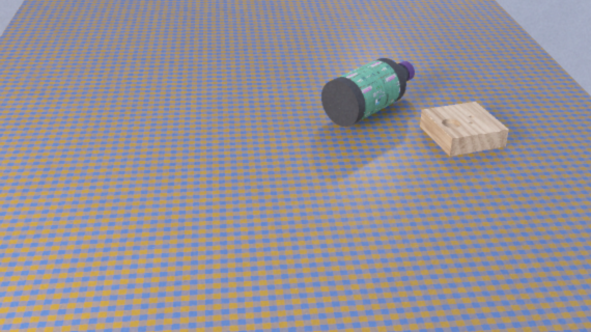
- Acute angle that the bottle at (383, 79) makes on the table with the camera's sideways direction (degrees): 47
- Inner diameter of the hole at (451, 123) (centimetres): 2.5
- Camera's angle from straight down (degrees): 58
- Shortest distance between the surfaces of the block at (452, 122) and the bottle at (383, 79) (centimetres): 5.0
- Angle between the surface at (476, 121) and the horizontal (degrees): 2
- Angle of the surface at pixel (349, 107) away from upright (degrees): 0
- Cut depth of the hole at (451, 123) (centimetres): 0.7
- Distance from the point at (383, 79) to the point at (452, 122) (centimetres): 11.4
